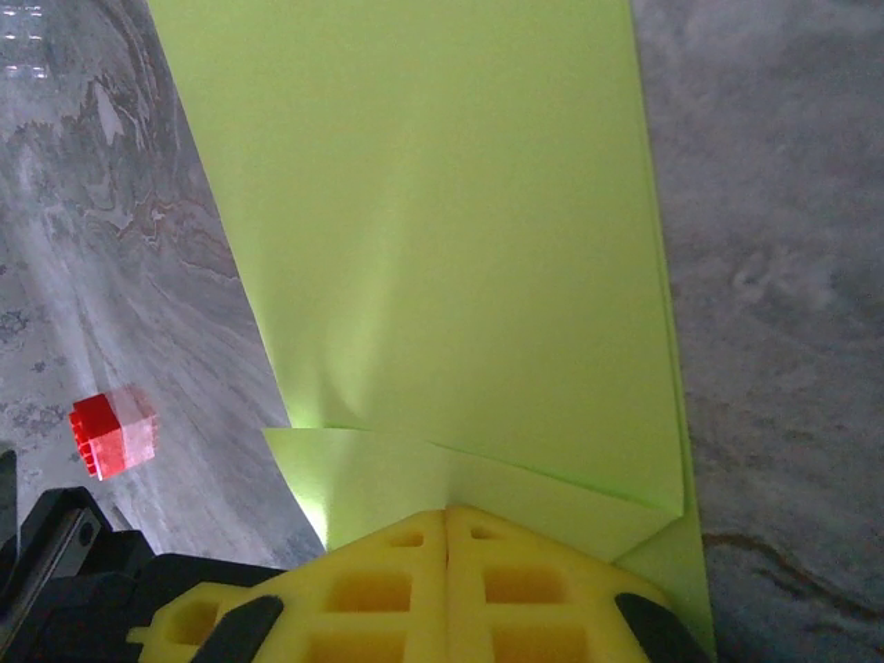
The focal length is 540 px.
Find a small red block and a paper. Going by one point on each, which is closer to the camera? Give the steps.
Small red block: pixel (112, 433), depth ≈ 36.1 cm
Paper: pixel (430, 235), depth ≈ 7.7 cm
Comparison: 7.7 < 36.1
Closer: paper
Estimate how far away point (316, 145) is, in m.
0.090
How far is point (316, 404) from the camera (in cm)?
12.0
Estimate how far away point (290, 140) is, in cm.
9.5
